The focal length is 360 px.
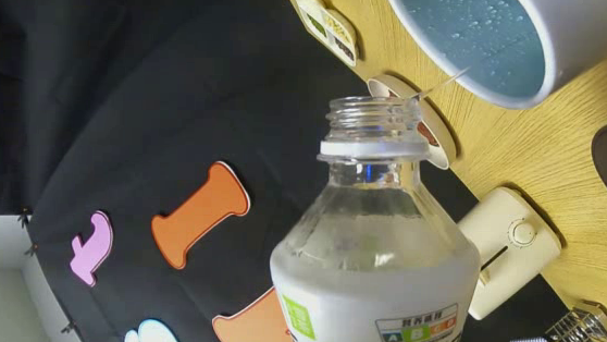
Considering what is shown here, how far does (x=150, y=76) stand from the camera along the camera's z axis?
1.024m

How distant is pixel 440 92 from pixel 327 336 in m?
0.403

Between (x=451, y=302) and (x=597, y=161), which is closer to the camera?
(x=451, y=302)

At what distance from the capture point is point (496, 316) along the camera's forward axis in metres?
0.579

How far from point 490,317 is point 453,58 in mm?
669

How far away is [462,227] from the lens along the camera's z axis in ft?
1.306

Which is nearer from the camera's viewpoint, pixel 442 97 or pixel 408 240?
pixel 408 240

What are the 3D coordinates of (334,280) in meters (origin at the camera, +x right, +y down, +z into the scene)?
(0.007, 0.030, 0.081)

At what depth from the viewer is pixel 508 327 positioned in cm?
56.7

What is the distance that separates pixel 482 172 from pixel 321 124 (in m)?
0.400

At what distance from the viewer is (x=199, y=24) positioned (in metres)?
1.006

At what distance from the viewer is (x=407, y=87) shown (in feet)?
1.640

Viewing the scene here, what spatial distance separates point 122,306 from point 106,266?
5.92 inches

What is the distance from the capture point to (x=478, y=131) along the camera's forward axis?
0.392 metres

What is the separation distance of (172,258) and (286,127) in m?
0.470

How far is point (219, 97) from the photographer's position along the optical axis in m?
0.906

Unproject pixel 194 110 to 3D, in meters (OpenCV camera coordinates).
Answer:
(-0.299, -0.191, 0.926)

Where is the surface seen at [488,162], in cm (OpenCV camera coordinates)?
(24.5, -1.9, 43.1)

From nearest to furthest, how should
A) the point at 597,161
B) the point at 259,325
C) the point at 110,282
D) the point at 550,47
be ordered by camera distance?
the point at 550,47 < the point at 597,161 < the point at 259,325 < the point at 110,282

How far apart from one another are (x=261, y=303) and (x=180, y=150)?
0.490m

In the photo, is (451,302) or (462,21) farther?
(462,21)

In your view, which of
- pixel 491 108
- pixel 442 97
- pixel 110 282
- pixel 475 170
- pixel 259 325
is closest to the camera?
pixel 491 108

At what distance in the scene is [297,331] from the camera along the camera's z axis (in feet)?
0.306
